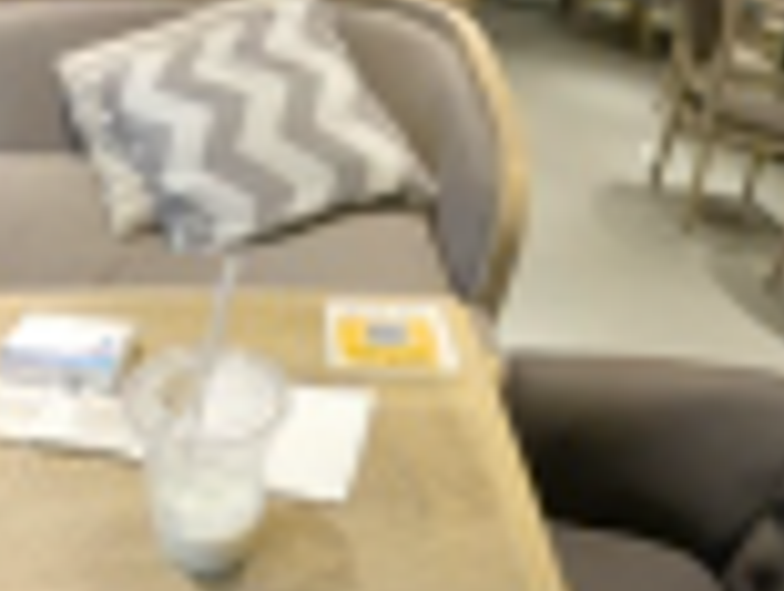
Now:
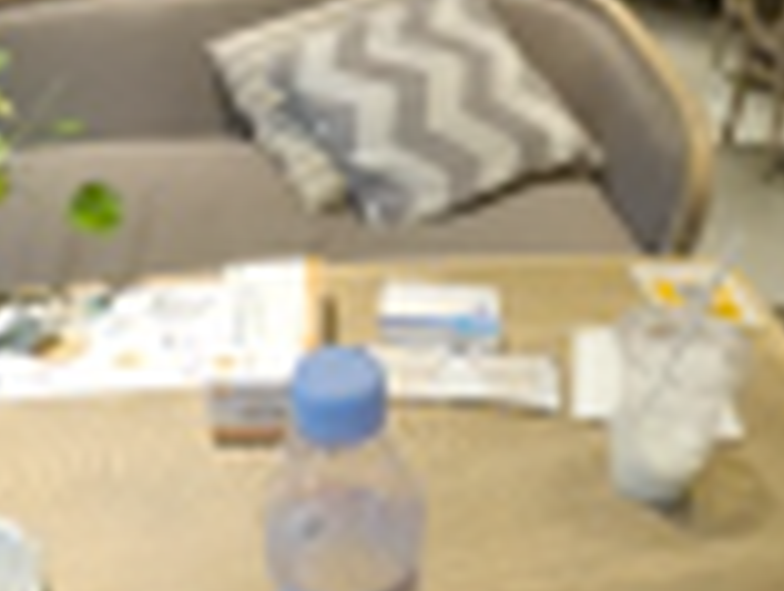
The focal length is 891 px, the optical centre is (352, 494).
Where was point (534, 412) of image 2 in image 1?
[117, 460]
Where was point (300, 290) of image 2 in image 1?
out of view
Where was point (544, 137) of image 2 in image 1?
[367, 166]
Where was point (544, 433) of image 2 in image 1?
[115, 483]
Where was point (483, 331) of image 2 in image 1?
[99, 370]
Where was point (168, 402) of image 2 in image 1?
out of view
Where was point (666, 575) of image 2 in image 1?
out of view
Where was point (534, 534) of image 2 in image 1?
out of view
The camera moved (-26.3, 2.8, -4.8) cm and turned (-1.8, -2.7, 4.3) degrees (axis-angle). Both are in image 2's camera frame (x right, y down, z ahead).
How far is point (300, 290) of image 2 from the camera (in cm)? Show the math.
Match in image 1: out of view, so can't triangulate
Depth ≈ 65.6 cm
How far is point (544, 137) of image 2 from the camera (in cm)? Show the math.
Match in image 1: (367, 166)
Lens distortion: too large to triangulate
Depth ≈ 132.2 cm
